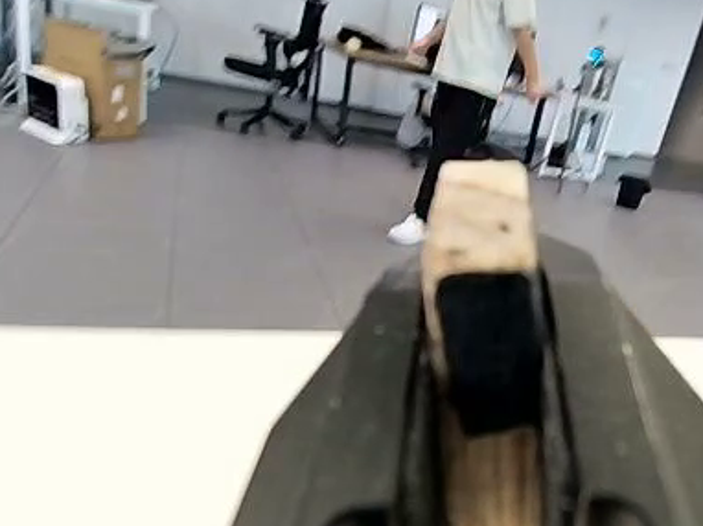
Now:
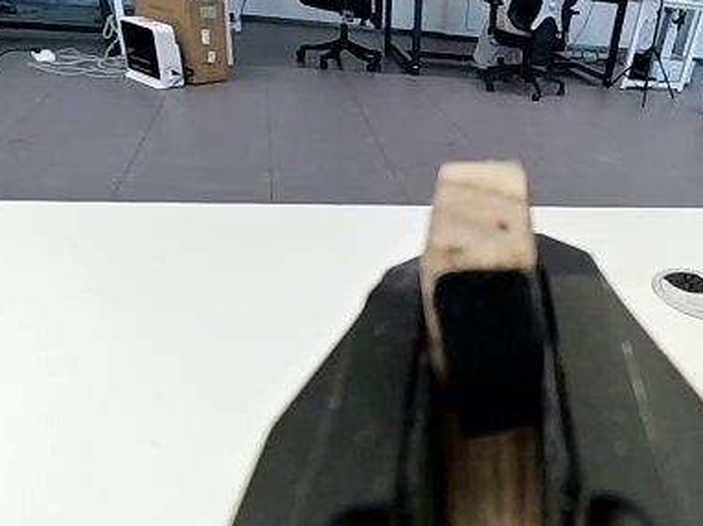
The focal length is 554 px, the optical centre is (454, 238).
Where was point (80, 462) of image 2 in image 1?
out of view
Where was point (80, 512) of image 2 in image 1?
out of view
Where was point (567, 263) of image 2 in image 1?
on the gripper
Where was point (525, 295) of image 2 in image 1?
on the gripper
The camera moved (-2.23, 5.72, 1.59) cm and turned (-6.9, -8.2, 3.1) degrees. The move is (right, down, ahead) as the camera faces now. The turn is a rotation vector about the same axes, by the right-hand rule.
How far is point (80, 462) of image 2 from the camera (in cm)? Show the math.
In image 1: out of view, so can't triangulate
Estimated depth ≈ 21.0 cm
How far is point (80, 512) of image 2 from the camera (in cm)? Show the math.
In image 1: out of view, so can't triangulate
Estimated depth ≈ 19.3 cm
